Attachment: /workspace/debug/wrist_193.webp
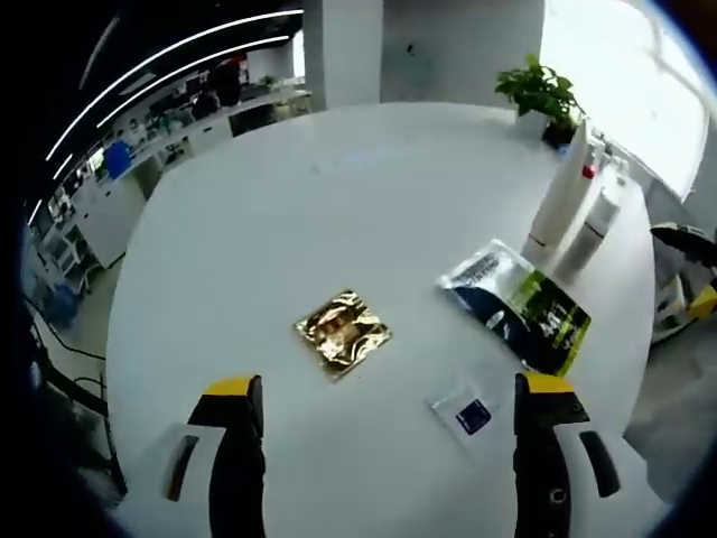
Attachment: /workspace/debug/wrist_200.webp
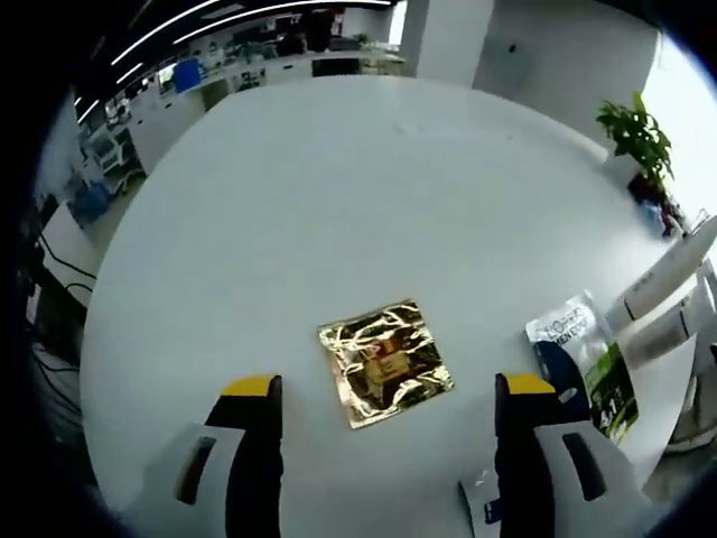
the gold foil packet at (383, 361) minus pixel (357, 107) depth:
-23.1 centimeters
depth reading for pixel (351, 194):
20.9 centimeters
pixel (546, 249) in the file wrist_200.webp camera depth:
20.0 centimeters
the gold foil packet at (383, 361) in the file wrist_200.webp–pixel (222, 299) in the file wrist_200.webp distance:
11.9 centimeters
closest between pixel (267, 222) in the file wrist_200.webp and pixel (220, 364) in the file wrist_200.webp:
pixel (220, 364) in the file wrist_200.webp
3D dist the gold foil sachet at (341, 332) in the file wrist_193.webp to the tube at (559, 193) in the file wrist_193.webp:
24.4 centimeters
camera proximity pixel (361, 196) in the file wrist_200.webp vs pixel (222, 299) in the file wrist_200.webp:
pixel (222, 299) in the file wrist_200.webp
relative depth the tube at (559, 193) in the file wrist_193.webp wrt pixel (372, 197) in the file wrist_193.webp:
-14.9 centimeters
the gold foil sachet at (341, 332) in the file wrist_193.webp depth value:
19.3 centimeters
